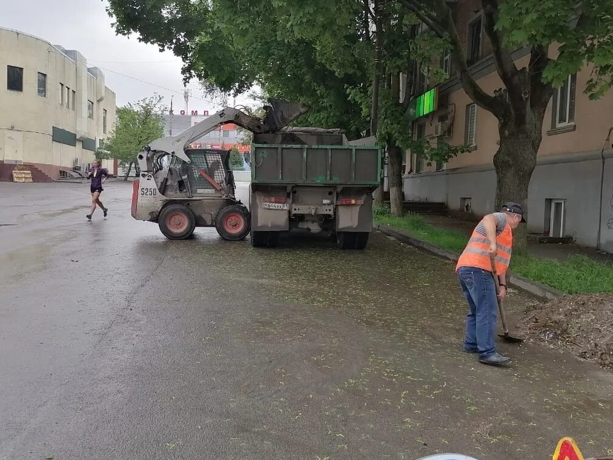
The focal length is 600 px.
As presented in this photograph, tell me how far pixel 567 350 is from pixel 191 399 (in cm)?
387

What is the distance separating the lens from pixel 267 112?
14.3 m

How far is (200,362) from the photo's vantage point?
5187 mm

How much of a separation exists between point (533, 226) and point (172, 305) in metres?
11.3

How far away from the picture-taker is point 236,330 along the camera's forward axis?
20.4 feet

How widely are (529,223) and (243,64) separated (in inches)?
496

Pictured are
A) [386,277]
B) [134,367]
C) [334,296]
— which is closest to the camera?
[134,367]

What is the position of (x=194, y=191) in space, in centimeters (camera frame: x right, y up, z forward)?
(-261, 89, 1396)

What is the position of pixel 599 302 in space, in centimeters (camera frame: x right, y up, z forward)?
(312, -77, 650)

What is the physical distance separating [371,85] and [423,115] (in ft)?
15.5

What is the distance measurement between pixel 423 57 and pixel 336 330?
1250 centimetres

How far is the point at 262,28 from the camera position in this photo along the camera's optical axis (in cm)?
1337

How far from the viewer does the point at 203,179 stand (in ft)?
45.9

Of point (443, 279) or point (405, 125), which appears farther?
point (405, 125)

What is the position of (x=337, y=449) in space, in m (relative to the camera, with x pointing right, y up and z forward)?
(0.19, -1.33, 3.66)

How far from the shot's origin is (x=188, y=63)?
73.6ft

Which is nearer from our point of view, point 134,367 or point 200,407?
point 200,407

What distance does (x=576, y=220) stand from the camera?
1374 cm

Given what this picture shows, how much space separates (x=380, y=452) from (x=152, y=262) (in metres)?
7.47

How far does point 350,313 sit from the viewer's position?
7.19 meters

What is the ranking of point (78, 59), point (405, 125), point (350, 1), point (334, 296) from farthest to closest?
point (78, 59), point (405, 125), point (350, 1), point (334, 296)

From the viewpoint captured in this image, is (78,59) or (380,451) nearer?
(380,451)

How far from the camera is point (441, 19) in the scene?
452 inches
